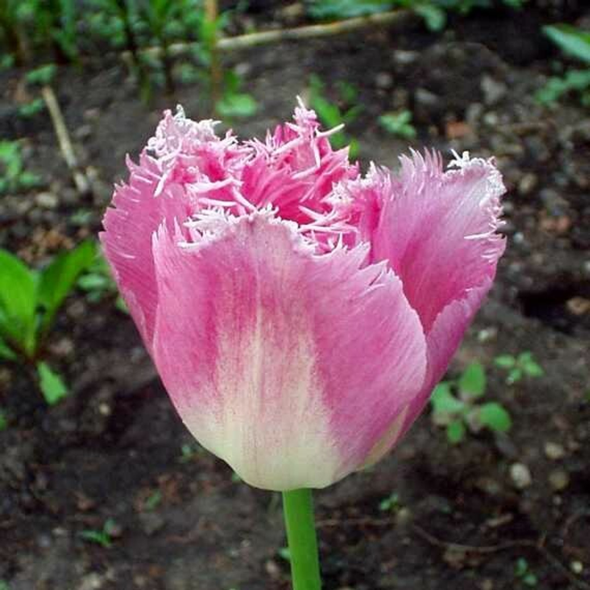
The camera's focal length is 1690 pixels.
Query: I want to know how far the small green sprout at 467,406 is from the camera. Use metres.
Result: 0.496m.
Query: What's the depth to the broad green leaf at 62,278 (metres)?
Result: 0.526m.
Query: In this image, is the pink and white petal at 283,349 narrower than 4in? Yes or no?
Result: Yes.
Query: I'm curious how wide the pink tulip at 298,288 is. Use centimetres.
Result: 7.0cm.
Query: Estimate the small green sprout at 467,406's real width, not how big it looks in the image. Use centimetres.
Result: 2.5cm.
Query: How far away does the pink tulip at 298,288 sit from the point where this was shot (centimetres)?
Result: 30.3cm.
